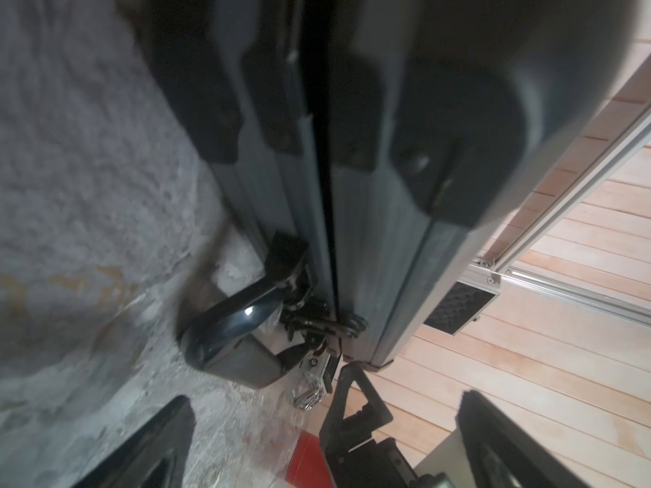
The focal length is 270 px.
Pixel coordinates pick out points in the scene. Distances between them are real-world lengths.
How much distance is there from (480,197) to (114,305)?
0.11 meters

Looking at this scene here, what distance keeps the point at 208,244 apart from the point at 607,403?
998 mm

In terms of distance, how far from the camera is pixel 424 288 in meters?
0.11

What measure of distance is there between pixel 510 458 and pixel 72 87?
138 mm

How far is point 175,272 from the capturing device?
0.360 feet

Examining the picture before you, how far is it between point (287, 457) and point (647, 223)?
0.81m

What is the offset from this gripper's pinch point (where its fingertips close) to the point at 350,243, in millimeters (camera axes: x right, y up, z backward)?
(9, 52, -6)

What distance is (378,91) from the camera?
0.05 meters

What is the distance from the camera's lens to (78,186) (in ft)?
0.23

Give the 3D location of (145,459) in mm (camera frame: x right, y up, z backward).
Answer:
(-44, -49, -66)

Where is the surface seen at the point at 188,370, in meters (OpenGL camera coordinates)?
(-0.067, -0.059, -0.135)

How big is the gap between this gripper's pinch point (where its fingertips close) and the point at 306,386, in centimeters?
38.7

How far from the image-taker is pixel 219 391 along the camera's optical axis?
17.0 cm

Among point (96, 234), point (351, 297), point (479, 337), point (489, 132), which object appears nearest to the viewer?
point (489, 132)

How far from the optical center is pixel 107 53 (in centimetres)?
7.0

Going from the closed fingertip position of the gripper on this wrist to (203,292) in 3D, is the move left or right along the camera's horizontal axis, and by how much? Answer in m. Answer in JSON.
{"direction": "left", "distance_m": 0.058}

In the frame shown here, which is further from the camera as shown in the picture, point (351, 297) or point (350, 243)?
point (351, 297)

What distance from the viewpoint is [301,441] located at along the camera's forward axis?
529mm

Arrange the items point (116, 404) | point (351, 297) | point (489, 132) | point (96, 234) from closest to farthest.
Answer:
point (489, 132), point (96, 234), point (116, 404), point (351, 297)

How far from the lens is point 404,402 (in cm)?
69.8

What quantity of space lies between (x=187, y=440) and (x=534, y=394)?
0.88 m

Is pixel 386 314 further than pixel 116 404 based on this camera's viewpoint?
Yes

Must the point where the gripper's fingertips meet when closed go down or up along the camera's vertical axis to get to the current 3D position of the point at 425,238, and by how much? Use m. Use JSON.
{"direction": "up", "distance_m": 0.054}

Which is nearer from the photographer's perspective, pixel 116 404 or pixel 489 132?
pixel 489 132

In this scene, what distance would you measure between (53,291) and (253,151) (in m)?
0.06

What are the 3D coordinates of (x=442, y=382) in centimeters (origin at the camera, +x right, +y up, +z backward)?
(30.8, -34.2, -71.2)

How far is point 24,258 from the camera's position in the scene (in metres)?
0.06
